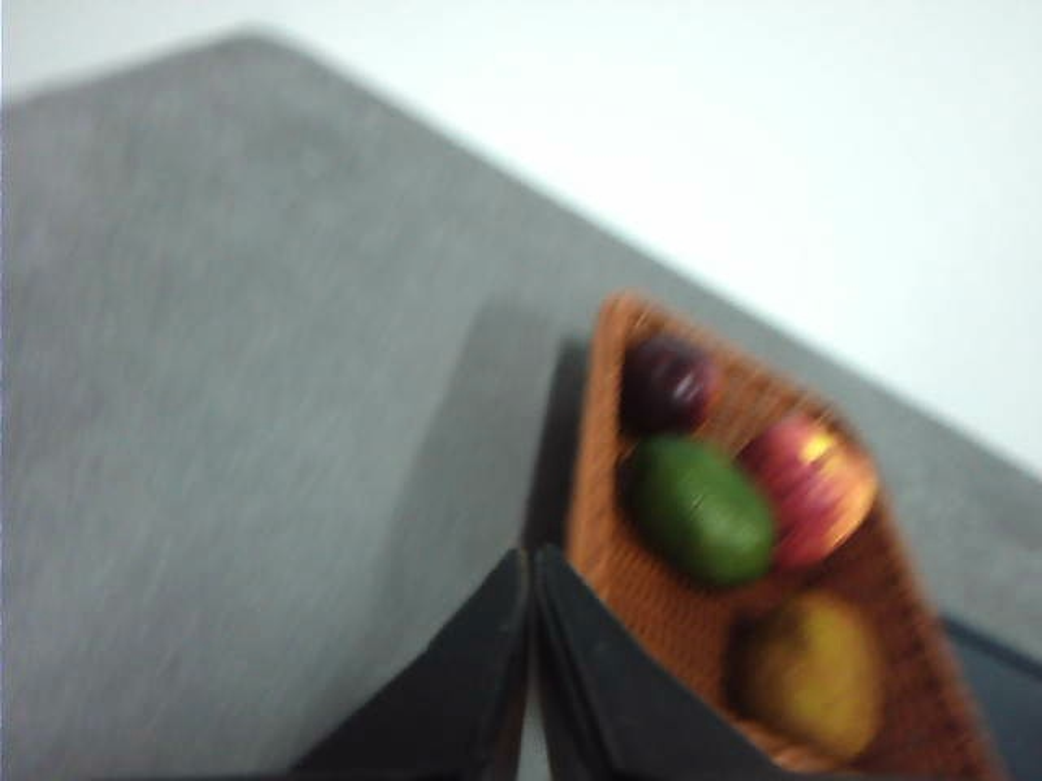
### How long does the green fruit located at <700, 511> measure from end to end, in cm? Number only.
8.3

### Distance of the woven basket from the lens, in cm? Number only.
30.8

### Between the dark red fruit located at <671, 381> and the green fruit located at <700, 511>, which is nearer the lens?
green fruit

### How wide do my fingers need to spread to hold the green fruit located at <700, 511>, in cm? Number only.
5.6

